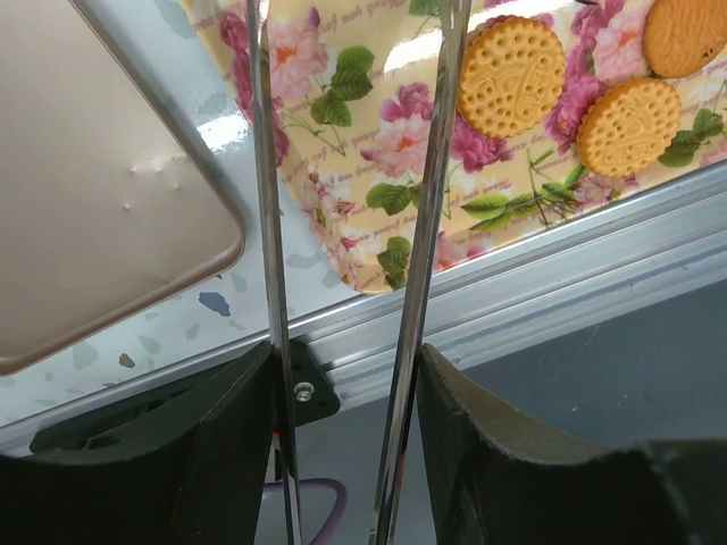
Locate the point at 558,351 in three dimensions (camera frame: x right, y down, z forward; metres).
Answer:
(0.133, 0.053, 0.312)

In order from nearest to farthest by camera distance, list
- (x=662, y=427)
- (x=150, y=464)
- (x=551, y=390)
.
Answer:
(x=150, y=464) < (x=551, y=390) < (x=662, y=427)

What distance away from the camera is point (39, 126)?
185 mm

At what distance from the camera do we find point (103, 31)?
17.1 centimetres

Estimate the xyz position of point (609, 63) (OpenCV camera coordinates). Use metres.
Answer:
(0.108, -0.097, 0.198)

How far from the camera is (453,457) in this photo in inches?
3.20

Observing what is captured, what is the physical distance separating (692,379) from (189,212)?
1.278 ft

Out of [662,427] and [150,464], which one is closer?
[150,464]

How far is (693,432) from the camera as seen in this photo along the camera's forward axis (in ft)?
1.311

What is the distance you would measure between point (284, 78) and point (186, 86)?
0.136 ft

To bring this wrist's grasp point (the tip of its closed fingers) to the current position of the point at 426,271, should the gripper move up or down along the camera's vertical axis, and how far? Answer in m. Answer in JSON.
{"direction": "up", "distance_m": 0.026}

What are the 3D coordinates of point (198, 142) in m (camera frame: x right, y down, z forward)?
(-0.078, -0.061, 0.200)

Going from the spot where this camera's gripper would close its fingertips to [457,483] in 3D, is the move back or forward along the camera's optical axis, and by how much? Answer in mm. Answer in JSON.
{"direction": "back", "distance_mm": 69}

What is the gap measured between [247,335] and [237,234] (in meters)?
0.075

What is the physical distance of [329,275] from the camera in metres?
0.254

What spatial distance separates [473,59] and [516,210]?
88 millimetres

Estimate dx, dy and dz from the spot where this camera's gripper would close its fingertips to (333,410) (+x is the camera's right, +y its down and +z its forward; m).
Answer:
(-0.019, 0.072, 0.170)

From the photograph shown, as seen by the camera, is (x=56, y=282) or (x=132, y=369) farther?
(x=132, y=369)

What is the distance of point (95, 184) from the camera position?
20.2 centimetres

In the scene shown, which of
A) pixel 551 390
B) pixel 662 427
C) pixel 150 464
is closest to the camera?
pixel 150 464

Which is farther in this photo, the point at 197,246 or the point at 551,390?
the point at 551,390

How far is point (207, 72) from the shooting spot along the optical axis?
0.184 m

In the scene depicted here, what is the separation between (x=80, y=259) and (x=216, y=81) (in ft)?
0.387

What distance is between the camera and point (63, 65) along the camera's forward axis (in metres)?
0.173

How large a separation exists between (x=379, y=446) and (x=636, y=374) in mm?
206

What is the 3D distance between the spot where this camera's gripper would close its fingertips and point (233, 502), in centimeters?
6.5

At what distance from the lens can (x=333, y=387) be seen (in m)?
0.307
